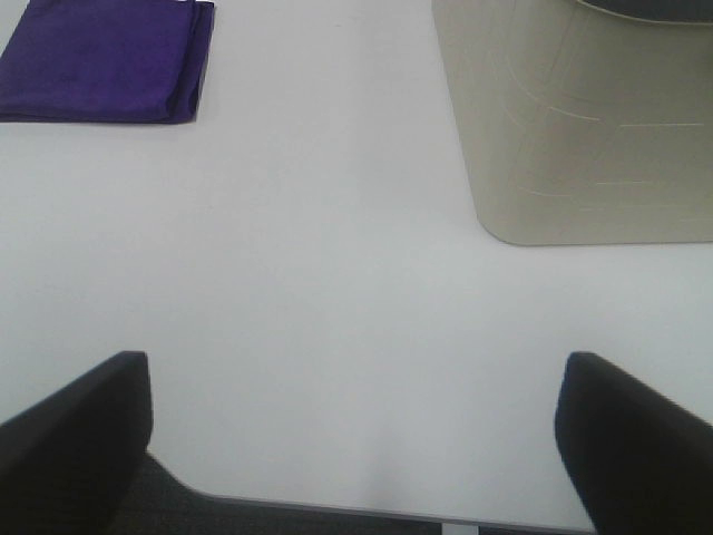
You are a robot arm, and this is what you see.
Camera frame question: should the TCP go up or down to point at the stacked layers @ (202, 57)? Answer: up
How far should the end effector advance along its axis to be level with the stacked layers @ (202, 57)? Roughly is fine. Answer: 42 cm
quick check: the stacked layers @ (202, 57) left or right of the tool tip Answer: left
